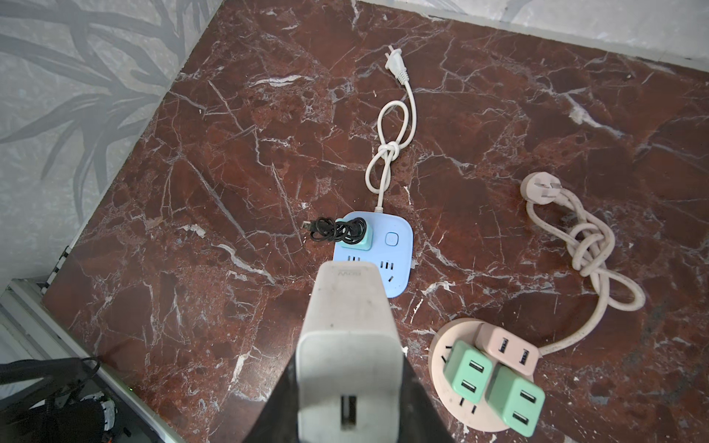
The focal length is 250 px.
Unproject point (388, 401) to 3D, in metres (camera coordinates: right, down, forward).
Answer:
(0.013, 0.051, 0.076)

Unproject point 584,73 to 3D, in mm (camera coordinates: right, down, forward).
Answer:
(331, -195, 345)

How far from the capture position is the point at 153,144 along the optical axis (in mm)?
472

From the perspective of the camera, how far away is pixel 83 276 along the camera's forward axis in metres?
0.44

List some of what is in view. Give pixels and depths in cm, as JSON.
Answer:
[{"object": "marble tabletop", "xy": [229, 154], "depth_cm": 43.3}]

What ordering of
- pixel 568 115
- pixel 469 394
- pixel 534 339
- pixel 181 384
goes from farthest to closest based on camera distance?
pixel 181 384
pixel 568 115
pixel 534 339
pixel 469 394

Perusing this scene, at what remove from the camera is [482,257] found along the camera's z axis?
319mm

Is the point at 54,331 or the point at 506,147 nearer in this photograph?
the point at 506,147

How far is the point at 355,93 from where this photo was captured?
410 mm

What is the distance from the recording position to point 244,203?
0.41m

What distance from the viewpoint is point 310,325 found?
0.08 m

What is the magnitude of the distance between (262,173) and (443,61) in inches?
13.07

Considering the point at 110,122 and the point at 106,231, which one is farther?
the point at 110,122

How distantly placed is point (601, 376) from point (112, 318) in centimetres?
67.1

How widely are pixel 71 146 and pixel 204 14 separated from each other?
1.261ft

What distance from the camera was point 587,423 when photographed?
0.26 metres

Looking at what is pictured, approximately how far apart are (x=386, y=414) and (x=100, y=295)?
54.9 cm

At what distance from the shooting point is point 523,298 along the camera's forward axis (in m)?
0.30
